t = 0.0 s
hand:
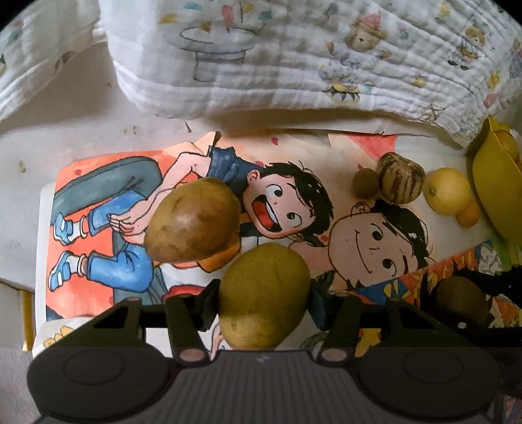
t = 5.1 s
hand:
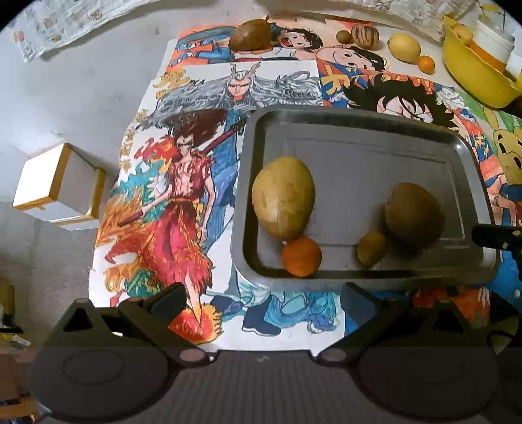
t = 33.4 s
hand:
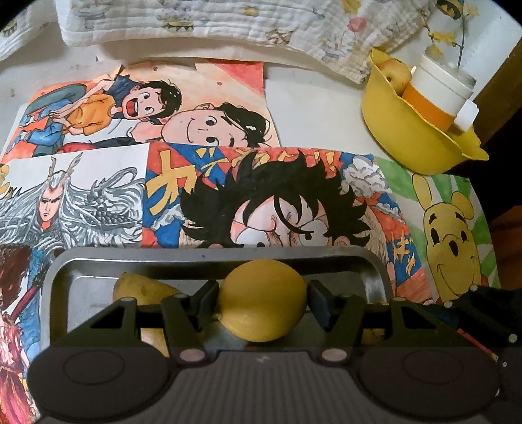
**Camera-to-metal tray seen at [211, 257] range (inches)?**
Close to 7.0 inches.

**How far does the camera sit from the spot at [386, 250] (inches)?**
I'd estimate 8.8 inches.

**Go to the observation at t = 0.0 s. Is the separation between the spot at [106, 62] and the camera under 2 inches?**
No

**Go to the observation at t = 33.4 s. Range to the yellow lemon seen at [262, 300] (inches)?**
Its depth is about 4.9 inches.

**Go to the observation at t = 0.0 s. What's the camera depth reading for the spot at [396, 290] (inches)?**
The camera is 7.2 inches from the spot at [396, 290].

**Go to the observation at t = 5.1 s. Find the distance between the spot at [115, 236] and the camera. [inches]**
It's 8.7 inches away.

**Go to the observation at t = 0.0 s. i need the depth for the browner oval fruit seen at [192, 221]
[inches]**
About 5.5 inches from the camera.

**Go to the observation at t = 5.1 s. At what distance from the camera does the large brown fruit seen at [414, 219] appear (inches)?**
7.0 inches from the camera.

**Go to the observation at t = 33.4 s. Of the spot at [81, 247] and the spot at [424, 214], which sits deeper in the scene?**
Looks like the spot at [424, 214].

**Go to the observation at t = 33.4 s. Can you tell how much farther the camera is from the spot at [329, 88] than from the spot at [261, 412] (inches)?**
Roughly 11.7 inches farther from the camera.

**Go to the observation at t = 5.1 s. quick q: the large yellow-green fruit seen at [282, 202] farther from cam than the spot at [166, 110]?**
No

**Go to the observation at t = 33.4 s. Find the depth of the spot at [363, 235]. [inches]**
The spot at [363, 235] sits about 9.2 inches away.

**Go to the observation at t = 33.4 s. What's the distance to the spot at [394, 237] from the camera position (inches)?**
9.0 inches, roughly.

